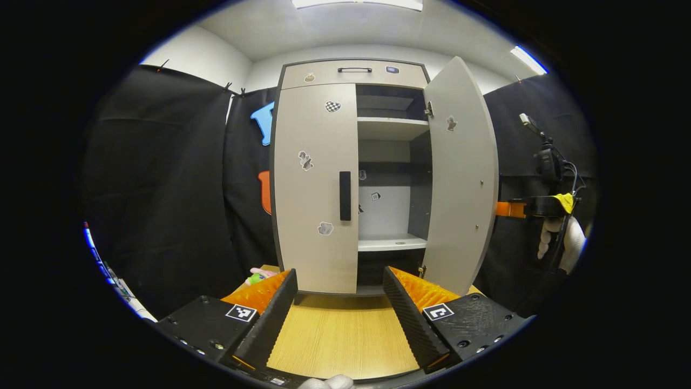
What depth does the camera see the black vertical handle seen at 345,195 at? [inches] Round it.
17
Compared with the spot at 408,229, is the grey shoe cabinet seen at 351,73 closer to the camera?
Yes.
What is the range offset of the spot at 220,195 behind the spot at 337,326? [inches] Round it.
15
